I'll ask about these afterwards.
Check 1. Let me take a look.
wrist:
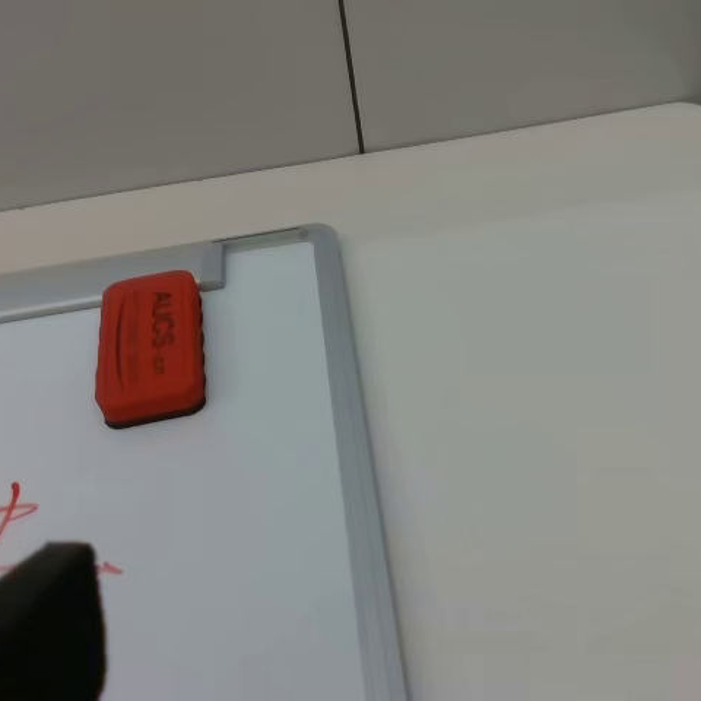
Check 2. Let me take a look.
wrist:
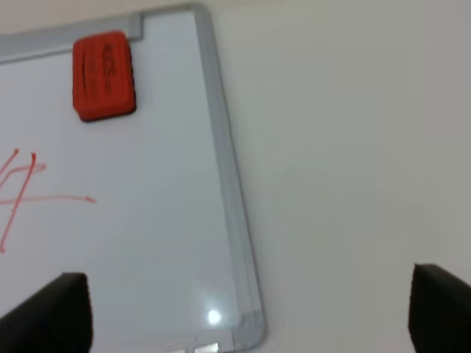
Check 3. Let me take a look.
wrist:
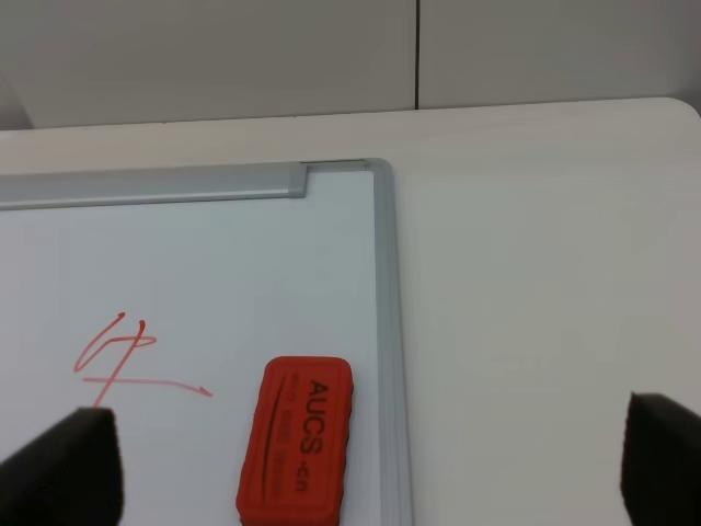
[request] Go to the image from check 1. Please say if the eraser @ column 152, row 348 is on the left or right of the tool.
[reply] left
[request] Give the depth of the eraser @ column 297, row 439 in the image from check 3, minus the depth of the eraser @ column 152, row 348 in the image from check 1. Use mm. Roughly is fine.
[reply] -123
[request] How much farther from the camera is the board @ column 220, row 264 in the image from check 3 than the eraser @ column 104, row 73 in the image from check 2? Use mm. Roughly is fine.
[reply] 74
